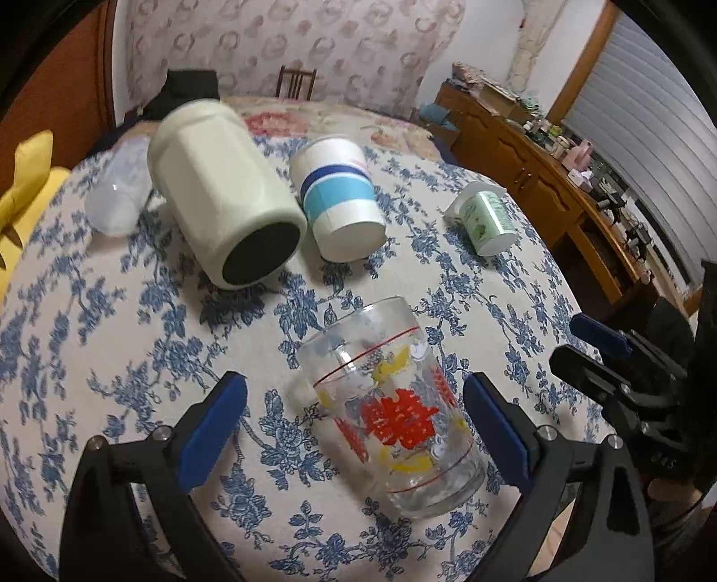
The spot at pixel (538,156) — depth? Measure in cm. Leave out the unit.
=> 104.6
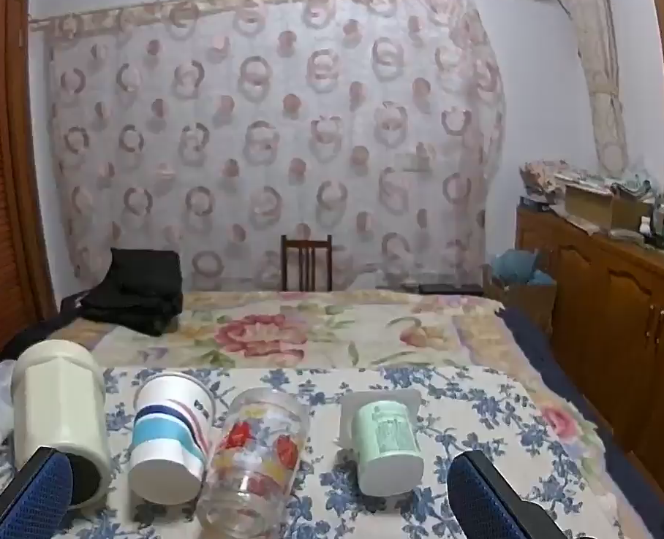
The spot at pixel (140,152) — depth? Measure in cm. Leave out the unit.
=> 202.5
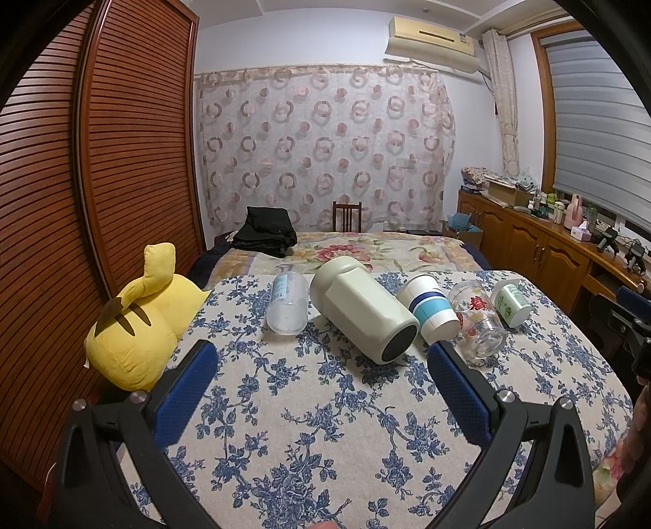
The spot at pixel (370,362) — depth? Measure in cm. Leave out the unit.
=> 28.2
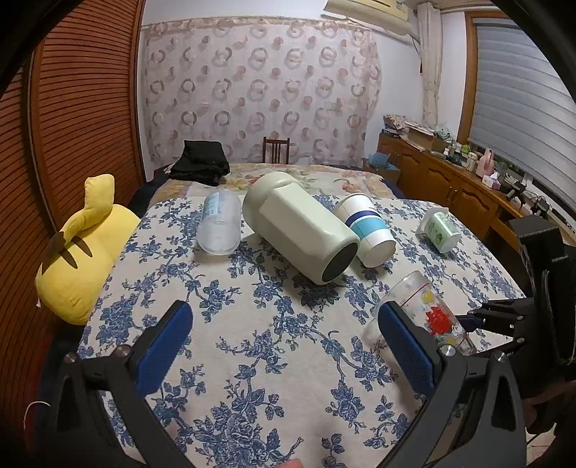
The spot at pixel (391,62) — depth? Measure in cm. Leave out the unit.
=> 150.3
